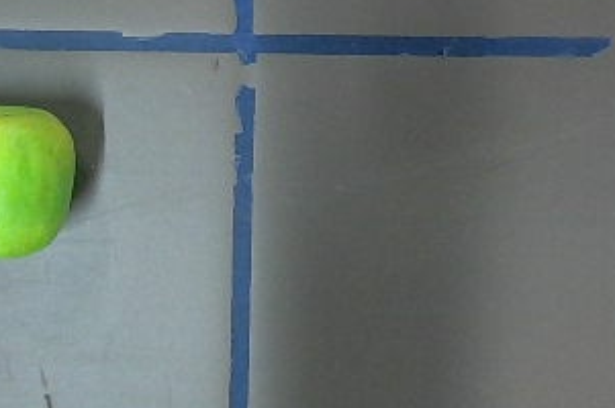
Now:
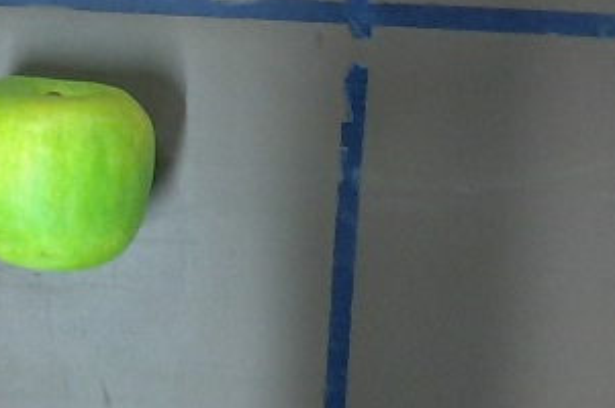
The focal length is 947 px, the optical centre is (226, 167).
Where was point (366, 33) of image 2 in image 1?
[252, 60]
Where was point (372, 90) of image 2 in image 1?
[260, 106]
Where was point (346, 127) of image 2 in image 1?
[238, 138]
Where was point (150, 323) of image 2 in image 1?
[80, 312]
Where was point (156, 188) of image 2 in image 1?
[80, 194]
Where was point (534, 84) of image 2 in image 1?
[390, 97]
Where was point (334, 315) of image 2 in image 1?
[236, 299]
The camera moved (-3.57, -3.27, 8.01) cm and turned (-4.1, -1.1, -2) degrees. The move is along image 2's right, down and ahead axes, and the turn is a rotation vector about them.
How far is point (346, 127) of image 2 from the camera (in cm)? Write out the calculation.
In image 1: (238, 138)
Lens distortion: small
With the camera's turn undone = (238, 138) rotated by (4.1, 1.1, 2) degrees = (258, 71)
Disparity in x = 258 - 346 = -88 px
Pixels from centre = 258 - 226 = 32 px
Depth = (focal length * move right - pixels from centre * move ahead) / disparity = (947 * (-3.57) - 32 * 8.01) / (-88) = (-3380.79 - 256.32) / (-88) = -3637.11 / (-88) = 41.3 cm
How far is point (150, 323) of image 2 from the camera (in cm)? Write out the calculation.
In image 1: (80, 312)
Lens distortion: small
With the camera's turn undone = (80, 312) rotated by (4.1, 1.1, 2) degrees = (96, 238)
Disparity in y = 238 - 323 = -85 px
Pixels from centre = 238 - 167 = 71 px
Depth = (focal length * move down - pixels from centre * move ahead) / disparity = (947 * (-3.27) - 71 * 8.01) / (-85) = (-3096.69 - 568.71) / (-85) = -3665.4 / (-85) = 43.1 cm
